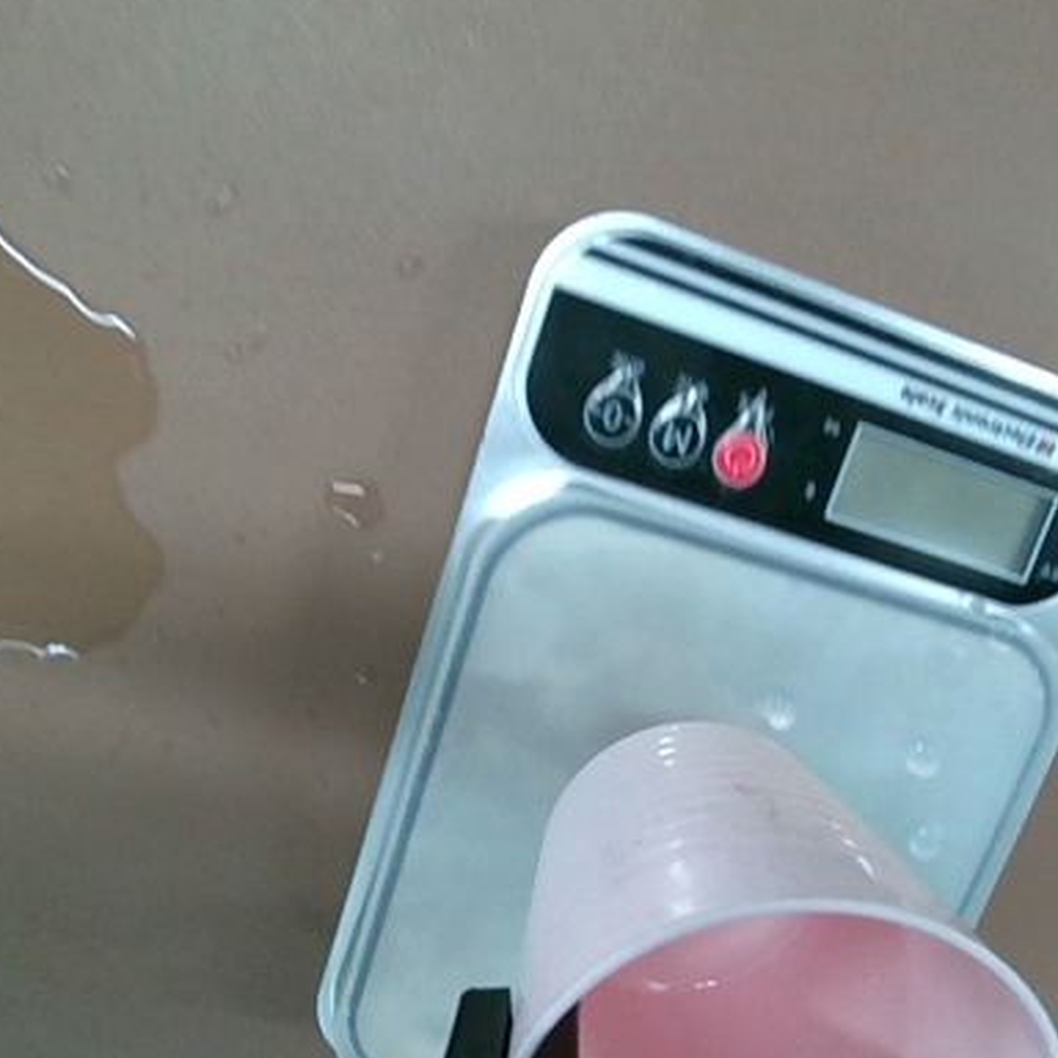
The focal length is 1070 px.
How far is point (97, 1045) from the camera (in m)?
0.265
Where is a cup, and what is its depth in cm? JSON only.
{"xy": [800, 1001], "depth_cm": 19.6}
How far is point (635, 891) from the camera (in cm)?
13.9
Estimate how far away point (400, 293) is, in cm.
22.3
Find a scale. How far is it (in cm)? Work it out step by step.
Location: (907, 502)
Endpoints: (425, 629), (1030, 807)
Size in the image = √((1030 − 425)² + (807 − 629)²) = 631 px
Physical size ≈ 14.7 cm
Depth = focal length × physical size / size in the image = 1070 × 14.7 / 631 = 24.9 cm
